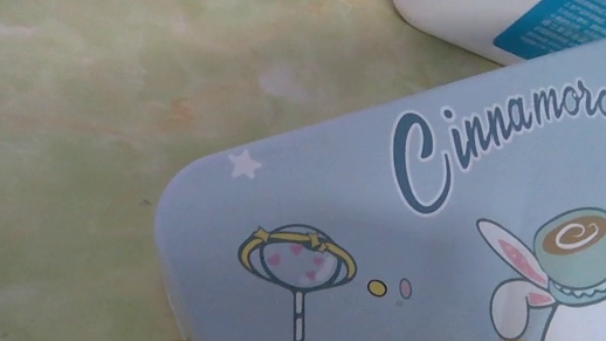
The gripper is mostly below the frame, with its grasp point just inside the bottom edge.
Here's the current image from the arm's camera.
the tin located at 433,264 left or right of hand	Right
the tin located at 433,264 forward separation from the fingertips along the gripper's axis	1.2 centimetres
